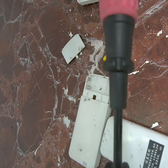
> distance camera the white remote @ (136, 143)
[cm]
16.4 cm
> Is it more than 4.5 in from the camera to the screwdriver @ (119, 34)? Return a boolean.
False
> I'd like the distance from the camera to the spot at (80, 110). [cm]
23.1 cm
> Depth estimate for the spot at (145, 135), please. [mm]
158 mm
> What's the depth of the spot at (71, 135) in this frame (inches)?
10.2 in
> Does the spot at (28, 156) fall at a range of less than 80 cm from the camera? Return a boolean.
True
